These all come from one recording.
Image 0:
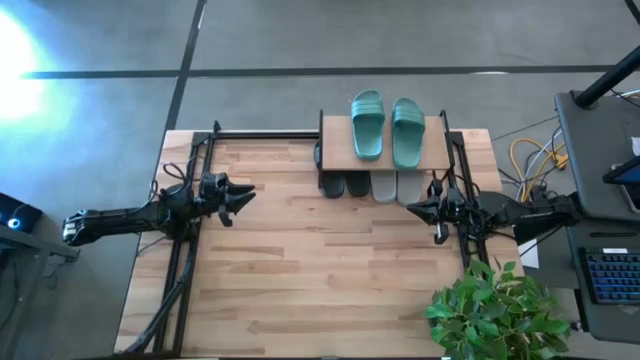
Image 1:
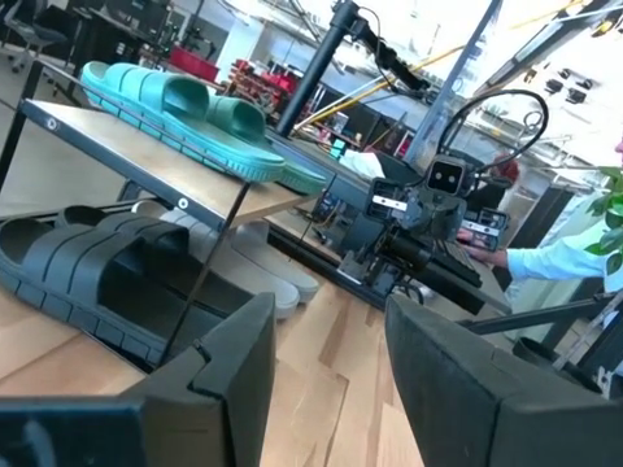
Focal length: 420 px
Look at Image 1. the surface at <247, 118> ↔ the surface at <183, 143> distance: 17.2 cm
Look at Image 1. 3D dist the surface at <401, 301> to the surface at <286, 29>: 398.9 cm
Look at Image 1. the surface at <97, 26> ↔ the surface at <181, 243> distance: 367.0 cm
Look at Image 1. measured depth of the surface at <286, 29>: 365.3 cm
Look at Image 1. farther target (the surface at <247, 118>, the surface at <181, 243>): the surface at <247, 118>
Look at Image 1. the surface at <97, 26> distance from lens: 332.6 cm
